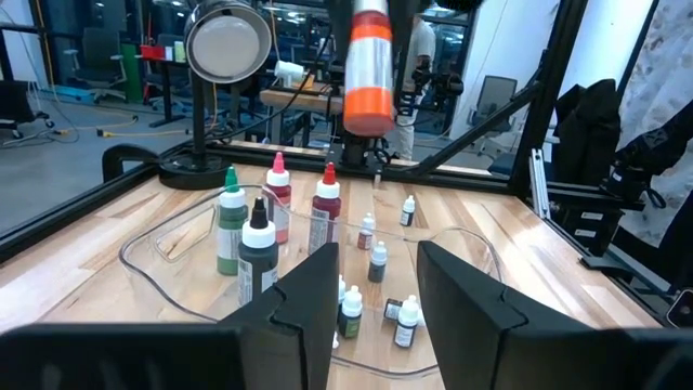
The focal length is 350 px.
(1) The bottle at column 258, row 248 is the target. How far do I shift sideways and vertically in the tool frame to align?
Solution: You'd move 7.9 cm left and 6.9 cm down.
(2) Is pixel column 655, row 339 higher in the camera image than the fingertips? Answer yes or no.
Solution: No.
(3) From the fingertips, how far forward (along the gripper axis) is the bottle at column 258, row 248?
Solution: 13.7 cm forward.
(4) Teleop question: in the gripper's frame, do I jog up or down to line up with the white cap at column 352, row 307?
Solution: Move down.
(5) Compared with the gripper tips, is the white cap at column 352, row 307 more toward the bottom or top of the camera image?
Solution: The white cap at column 352, row 307 is closer to the bottom edge than the gripper tips.
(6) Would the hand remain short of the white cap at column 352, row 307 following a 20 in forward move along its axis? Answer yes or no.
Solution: No.
